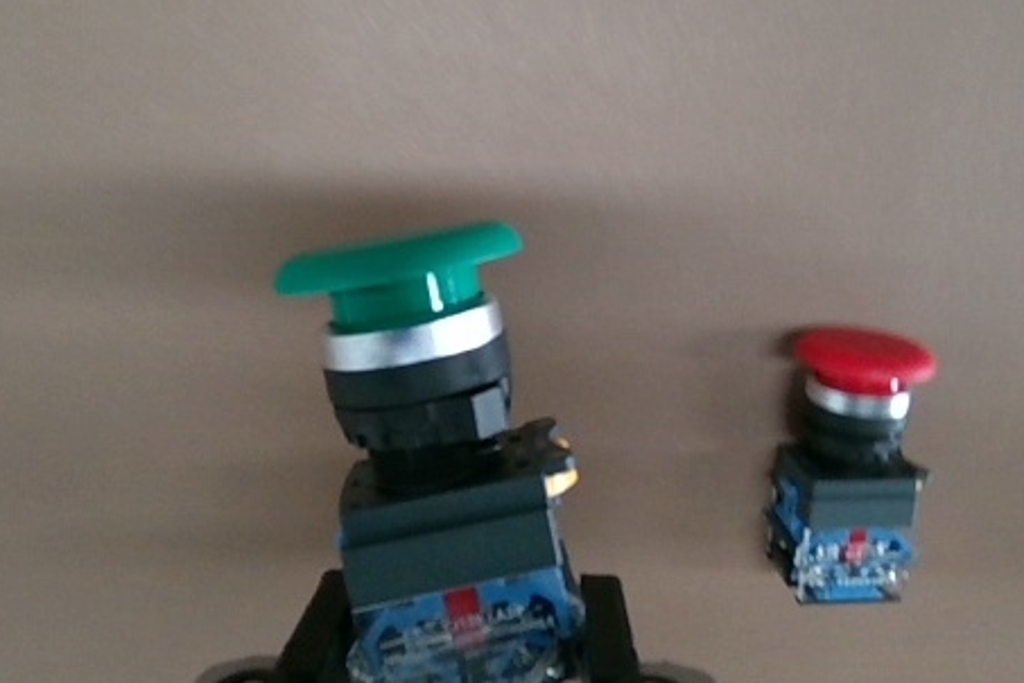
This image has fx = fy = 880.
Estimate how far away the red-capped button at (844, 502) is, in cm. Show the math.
Real span ≈ 8.1 cm
Endpoints: (833, 600), (865, 330)
Span in the image = sqrt((865 - 833)^2 + (600 - 330)^2) = 272 px
Depth = focal length * real span / span in the image = 880 * 8.1 / 272 = 26.2 cm
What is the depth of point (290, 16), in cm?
23.8
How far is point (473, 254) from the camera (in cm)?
14.4
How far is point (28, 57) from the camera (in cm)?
23.4
